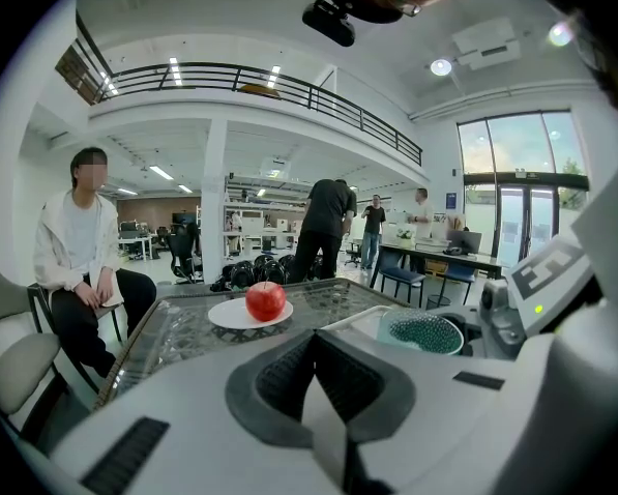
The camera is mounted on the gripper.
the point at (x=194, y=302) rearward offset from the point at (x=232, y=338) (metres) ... 0.09
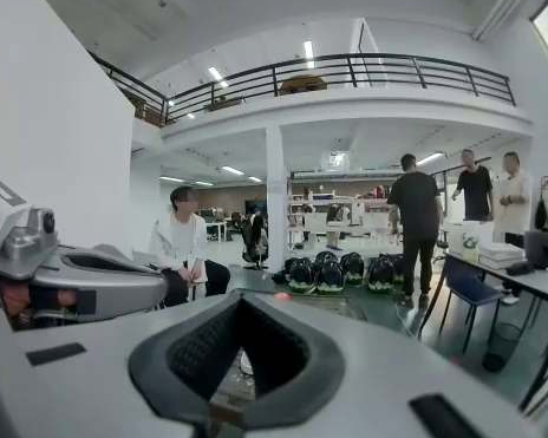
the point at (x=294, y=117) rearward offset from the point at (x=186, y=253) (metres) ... 1.16
